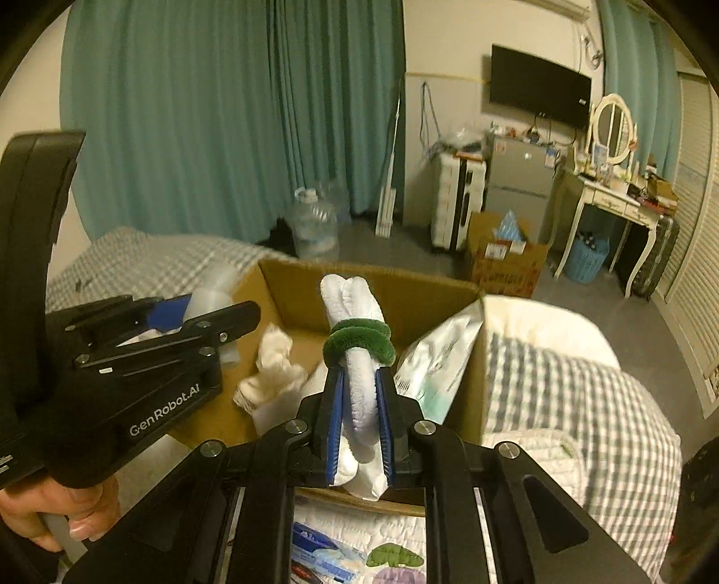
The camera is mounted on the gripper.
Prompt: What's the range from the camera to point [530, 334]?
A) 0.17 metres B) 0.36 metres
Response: B

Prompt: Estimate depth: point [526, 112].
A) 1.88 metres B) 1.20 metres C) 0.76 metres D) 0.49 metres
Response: B

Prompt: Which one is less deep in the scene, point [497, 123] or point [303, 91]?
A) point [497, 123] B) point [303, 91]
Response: A

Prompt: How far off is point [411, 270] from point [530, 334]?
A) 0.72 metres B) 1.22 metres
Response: B

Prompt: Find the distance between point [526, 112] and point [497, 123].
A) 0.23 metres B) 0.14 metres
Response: A

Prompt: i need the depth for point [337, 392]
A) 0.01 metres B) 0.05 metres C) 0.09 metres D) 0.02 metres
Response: C

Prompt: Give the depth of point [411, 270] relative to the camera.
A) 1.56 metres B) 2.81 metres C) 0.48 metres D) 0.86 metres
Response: A

